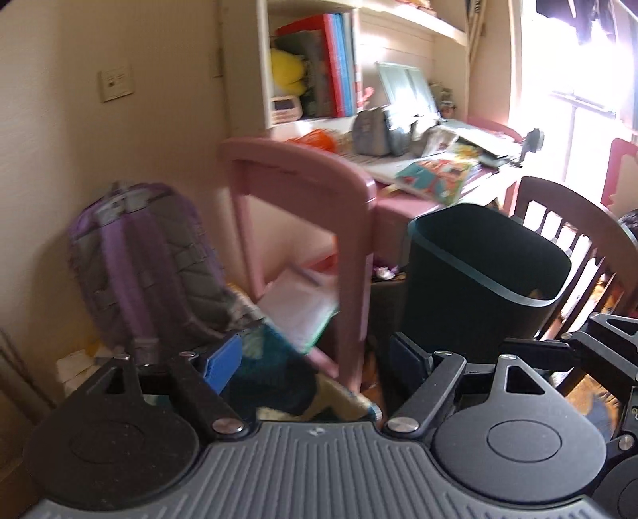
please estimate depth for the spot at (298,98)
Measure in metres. ~0.671 m
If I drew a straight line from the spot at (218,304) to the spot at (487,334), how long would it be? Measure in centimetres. ~56.8 cm
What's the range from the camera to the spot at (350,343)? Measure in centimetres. ~62.8 cm
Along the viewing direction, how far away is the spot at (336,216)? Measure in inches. ~19.4 in
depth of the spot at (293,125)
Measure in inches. ~22.5 in
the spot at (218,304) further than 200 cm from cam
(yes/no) no
